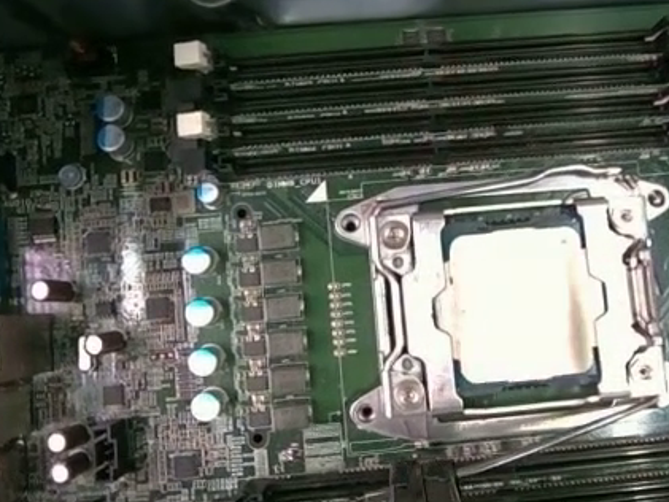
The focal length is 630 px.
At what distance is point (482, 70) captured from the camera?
0.632ft

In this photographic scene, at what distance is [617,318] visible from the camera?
7.08 inches

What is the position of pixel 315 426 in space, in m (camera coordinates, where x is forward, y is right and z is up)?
(0.188, -0.005, -0.052)

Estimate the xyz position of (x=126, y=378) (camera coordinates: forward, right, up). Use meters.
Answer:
(0.192, -0.061, -0.038)

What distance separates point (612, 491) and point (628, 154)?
0.10m

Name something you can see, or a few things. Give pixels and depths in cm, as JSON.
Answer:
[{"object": "metal-framed socket", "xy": [393, 329], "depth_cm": 18.5}, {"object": "cpu", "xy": [523, 307], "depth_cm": 18.0}]

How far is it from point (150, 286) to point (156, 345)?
0.058 ft

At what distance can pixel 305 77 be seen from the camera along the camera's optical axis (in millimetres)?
195

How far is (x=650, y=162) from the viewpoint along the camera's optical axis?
190 millimetres

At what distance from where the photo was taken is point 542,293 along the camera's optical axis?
0.18 m

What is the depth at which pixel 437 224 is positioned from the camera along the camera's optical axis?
18.5 centimetres

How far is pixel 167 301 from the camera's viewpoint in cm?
19.3

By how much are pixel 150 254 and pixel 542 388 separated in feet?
0.40

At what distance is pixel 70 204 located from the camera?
0.20 meters

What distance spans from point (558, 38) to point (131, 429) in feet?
0.58
